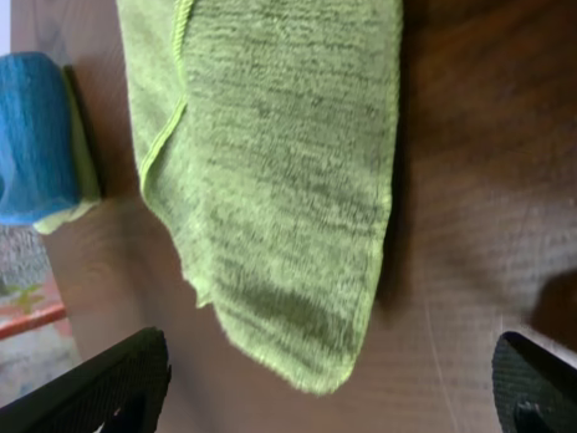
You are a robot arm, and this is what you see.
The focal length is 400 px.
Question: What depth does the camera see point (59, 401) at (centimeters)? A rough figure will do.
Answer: 6 centimeters.

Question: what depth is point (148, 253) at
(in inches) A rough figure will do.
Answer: 13 inches.

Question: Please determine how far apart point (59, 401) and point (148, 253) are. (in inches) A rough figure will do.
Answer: 11 inches.

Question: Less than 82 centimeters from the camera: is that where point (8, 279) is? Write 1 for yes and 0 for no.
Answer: 0

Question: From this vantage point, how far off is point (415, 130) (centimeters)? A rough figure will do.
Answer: 11 centimeters.

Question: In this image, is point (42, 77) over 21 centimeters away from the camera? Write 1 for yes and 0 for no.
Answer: 1

